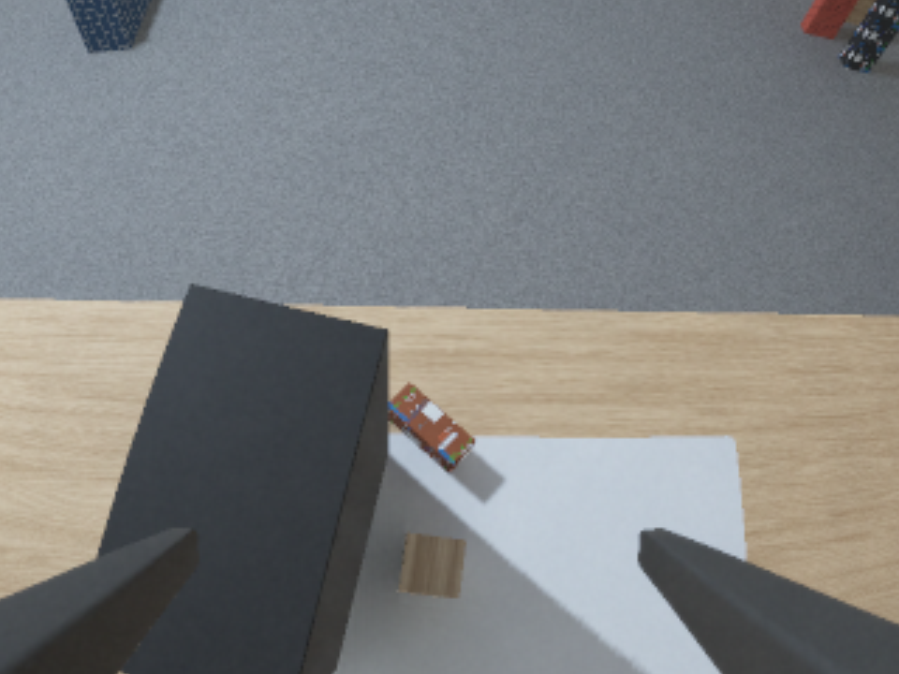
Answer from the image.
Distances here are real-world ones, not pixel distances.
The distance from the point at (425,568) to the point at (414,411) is 11.9cm.
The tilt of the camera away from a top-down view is 23 deg.
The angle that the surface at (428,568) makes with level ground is 0 deg.
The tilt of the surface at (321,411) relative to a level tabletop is 0 deg.
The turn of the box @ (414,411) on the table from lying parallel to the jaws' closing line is 43 deg.
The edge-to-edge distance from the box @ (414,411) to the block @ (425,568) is 5.5cm.
